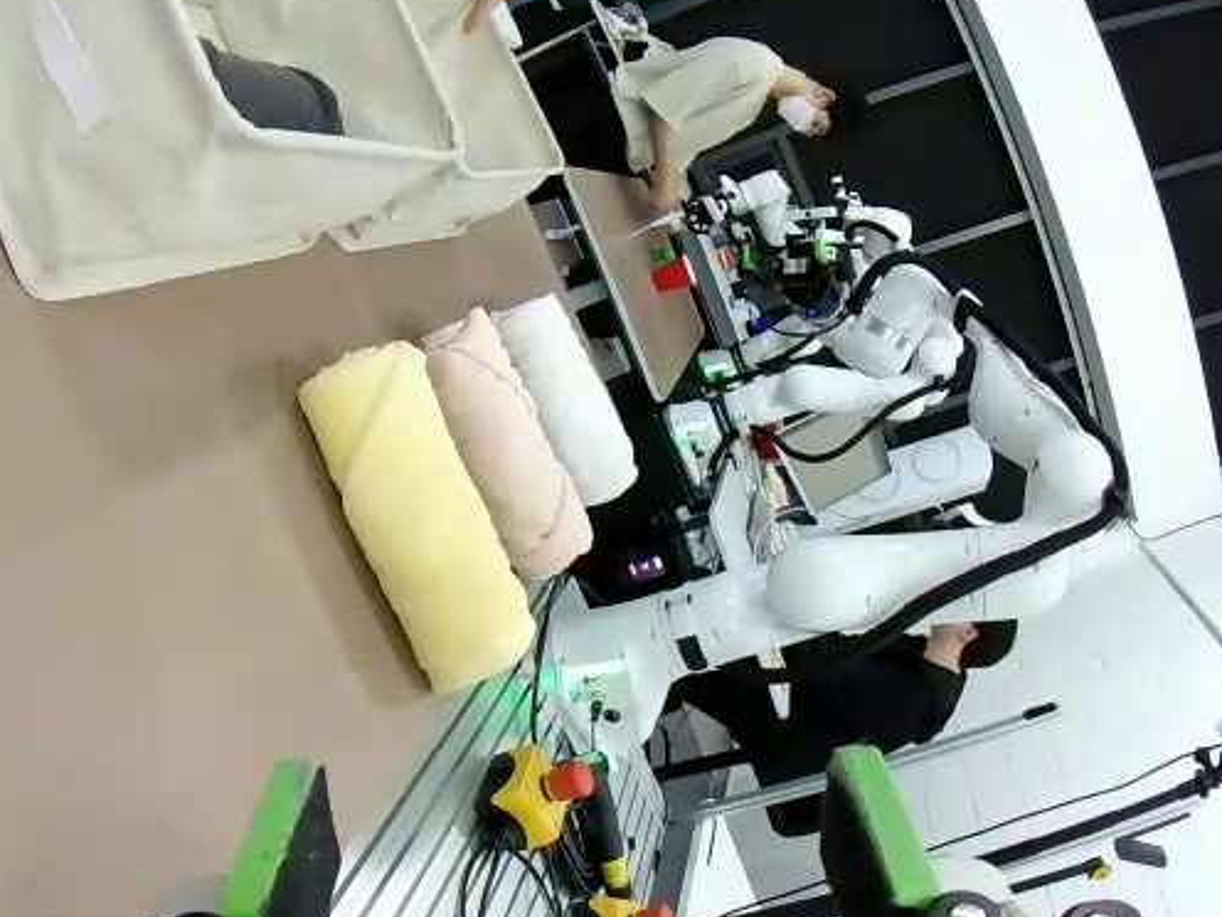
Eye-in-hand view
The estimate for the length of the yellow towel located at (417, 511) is 0.211 m.
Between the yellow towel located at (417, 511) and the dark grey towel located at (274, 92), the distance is 0.263 m.
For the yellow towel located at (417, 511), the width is 0.082 m.
